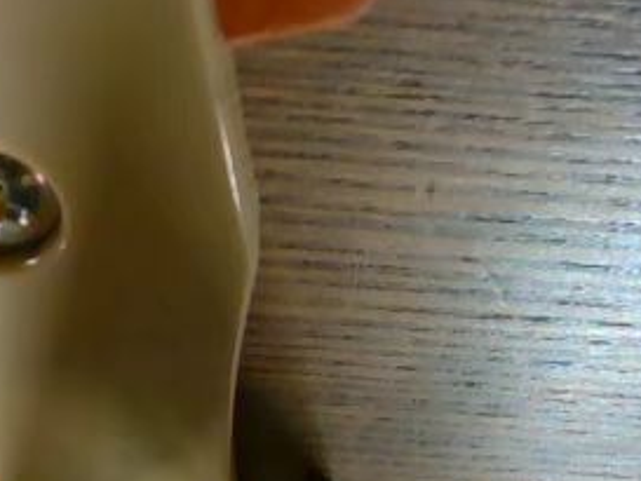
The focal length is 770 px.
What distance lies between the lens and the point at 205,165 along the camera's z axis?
0.198 ft

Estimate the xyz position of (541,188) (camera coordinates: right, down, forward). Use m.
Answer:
(0.019, -0.005, 0.072)

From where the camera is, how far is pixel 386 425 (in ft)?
0.288

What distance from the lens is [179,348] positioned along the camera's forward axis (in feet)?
0.226

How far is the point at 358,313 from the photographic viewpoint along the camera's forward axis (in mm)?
77

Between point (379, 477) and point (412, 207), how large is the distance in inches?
1.51

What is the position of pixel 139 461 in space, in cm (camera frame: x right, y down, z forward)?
(-1.8, 2.2, 7.5)

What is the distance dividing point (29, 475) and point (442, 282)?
0.046 metres

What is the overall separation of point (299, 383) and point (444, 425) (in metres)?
0.019

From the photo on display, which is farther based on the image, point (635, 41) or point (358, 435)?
point (358, 435)

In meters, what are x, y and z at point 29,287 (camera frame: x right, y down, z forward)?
(-0.025, 0.004, 0.062)

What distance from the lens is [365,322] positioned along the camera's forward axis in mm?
78

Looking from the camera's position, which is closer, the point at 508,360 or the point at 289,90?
the point at 289,90

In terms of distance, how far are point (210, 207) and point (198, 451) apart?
28mm

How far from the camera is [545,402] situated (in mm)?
89

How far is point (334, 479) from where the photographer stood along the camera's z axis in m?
0.093

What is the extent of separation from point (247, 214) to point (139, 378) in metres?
0.019

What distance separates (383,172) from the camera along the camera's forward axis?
0.068 metres

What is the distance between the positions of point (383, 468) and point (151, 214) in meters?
0.048

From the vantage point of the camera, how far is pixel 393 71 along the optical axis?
0.063m
